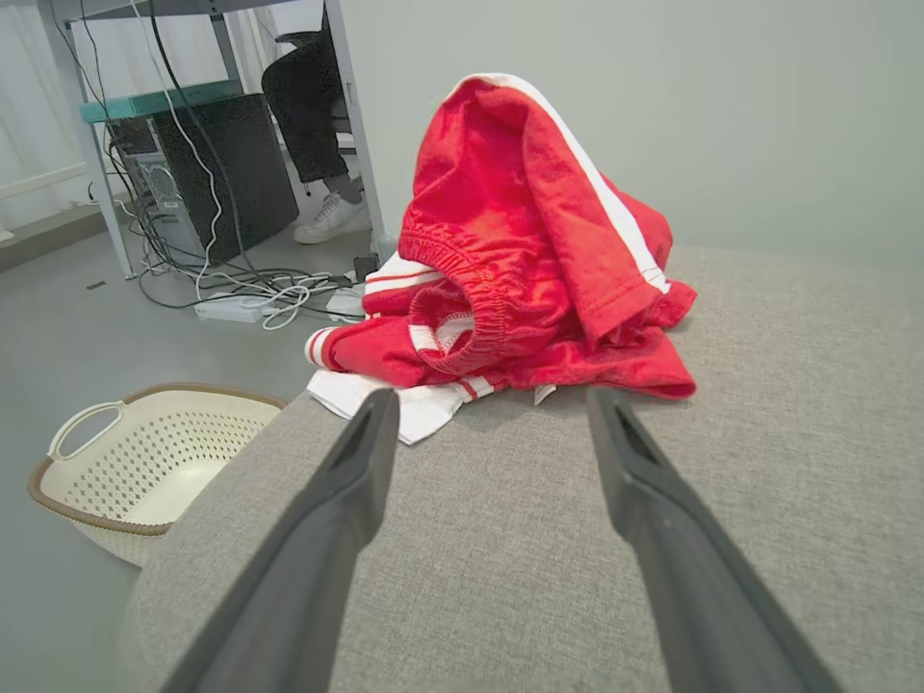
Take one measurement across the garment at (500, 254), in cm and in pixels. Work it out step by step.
Real size ≈ 18.7 cm
Endpoints: (499, 389), (503, 74)
Apparent size = sqrt((503 - 499)^2 + (389 - 74)^2) = 315 px
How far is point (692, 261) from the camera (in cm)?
40.3
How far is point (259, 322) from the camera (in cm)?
118.2
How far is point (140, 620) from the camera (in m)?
0.206
